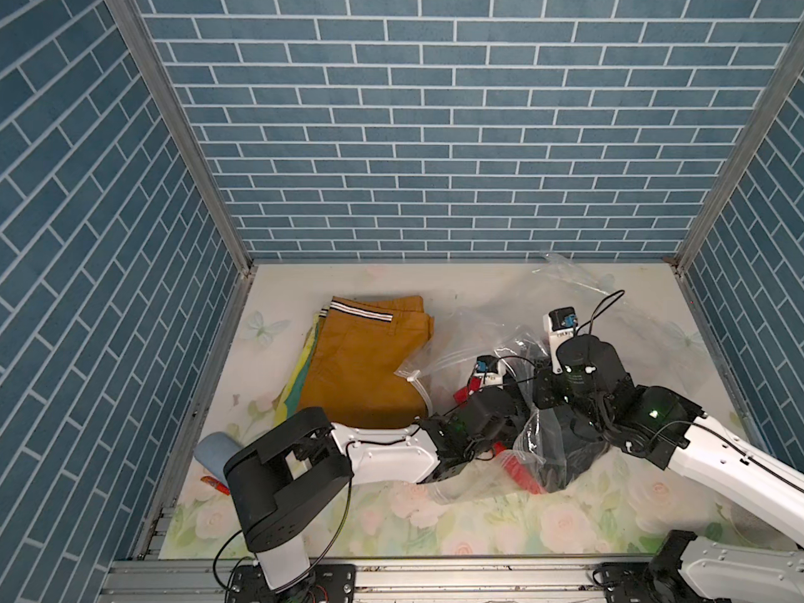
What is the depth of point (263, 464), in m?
0.48
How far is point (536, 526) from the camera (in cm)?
81.8
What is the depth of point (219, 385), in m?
0.99
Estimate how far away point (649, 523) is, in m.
0.83
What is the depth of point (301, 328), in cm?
108.1
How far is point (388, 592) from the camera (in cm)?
76.6
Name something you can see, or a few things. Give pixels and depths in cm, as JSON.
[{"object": "dark green garment", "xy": [291, 409], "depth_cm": 87.4}]
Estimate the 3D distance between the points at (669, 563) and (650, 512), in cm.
20.2
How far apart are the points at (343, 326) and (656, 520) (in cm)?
68.9
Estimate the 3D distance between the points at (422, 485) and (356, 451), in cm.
16.5
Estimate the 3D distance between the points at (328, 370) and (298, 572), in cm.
36.1
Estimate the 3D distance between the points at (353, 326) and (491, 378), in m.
0.32
